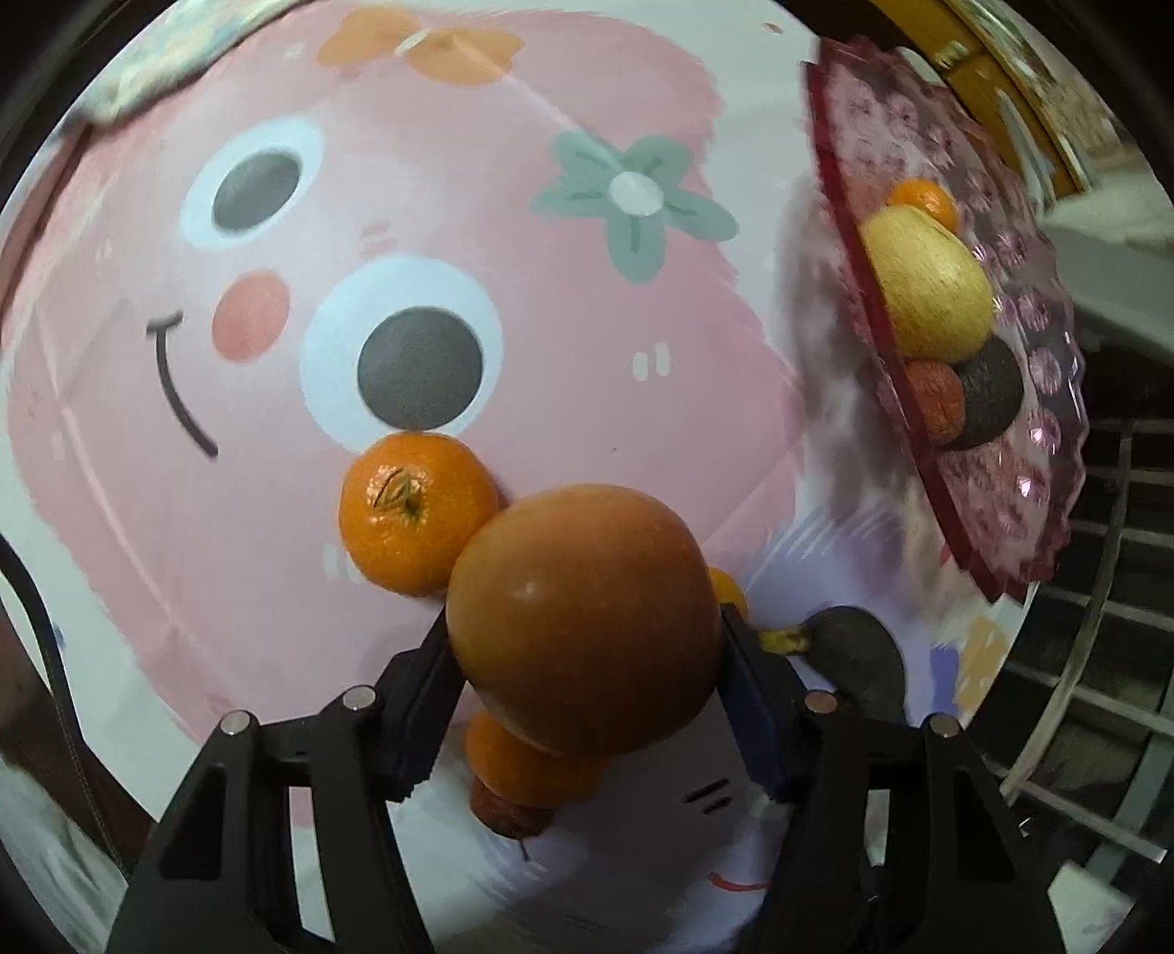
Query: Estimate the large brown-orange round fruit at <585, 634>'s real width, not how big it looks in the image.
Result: 57 mm
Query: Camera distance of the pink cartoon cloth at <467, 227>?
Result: 129 mm
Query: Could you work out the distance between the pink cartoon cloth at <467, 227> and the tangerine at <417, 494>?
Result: 95 mm
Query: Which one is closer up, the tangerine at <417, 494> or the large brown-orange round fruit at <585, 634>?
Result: the large brown-orange round fruit
